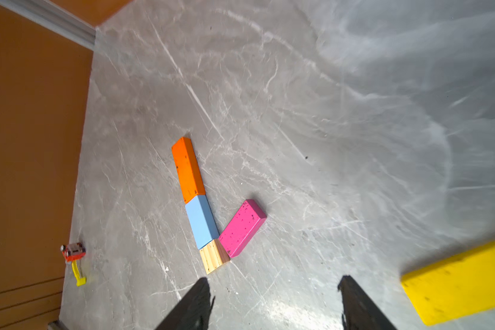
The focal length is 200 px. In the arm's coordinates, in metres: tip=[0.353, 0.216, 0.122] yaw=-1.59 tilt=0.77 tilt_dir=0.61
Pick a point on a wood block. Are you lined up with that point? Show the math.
Wood block: pixel (214, 256)
Spot straight below the gripper: (334, 246)
Error right in the image ≈ -0.142 m
Error up in the image ≈ -0.024 m
Image right, in the arm's axes = (cos(yaw), sin(yaw)) = (cos(-1.59), sin(-1.59)) = (-0.019, -1.000)
Image up, in the arm's axes = (-sin(yaw), cos(yaw)) = (1.000, -0.019)
Move = error right × image right + error up × image up = -0.142 × (-0.019, -1.000) + (-0.024) × (1.000, -0.019) = (-0.021, 0.142) m
Target = tip + move = (0.353, 0.216) + (-0.021, 0.142) = (0.332, 0.358) m
Length of the move = √((-0.021)² + 0.142²) = 0.144 m
Lined up (within 0.02 m)? 0.144 ≥ 0.02, so no
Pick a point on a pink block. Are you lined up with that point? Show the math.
Pink block: pixel (242, 228)
Spot straight below the gripper: (334, 246)
Error right in the image ≈ -0.099 m
Error up in the image ≈ 0.011 m
Image right, in the arm's axes = (cos(yaw), sin(yaw)) = (cos(-1.59), sin(-1.59)) = (-0.019, -1.000)
Image up, in the arm's axes = (-sin(yaw), cos(yaw)) = (1.000, -0.019)
Move = error right × image right + error up × image up = -0.099 × (-0.019, -1.000) + 0.011 × (1.000, -0.019) = (0.013, 0.099) m
Target = tip + move = (0.353, 0.216) + (0.013, 0.099) = (0.366, 0.315) m
Length of the move = √(0.013² + 0.099²) = 0.100 m
Lined up (within 0.02 m)? 0.100 ≥ 0.02, so no
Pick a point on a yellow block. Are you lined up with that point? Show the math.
Yellow block: pixel (488, 275)
Spot straight below the gripper: (334, 246)
Error right in the image ≈ 0.101 m
Error up in the image ≈ -0.005 m
Image right, in the arm's axes = (cos(yaw), sin(yaw)) = (cos(-1.59), sin(-1.59)) = (-0.019, -1.000)
Image up, in the arm's axes = (-sin(yaw), cos(yaw)) = (1.000, -0.019)
Move = error right × image right + error up × image up = 0.101 × (-0.019, -1.000) + (-0.005) × (1.000, -0.019) = (-0.007, -0.101) m
Target = tip + move = (0.353, 0.216) + (-0.007, -0.101) = (0.346, 0.115) m
Length of the move = √((-0.007)² + (-0.101)²) = 0.101 m
Lined up (within 0.02 m)? 0.101 ≥ 0.02, so no
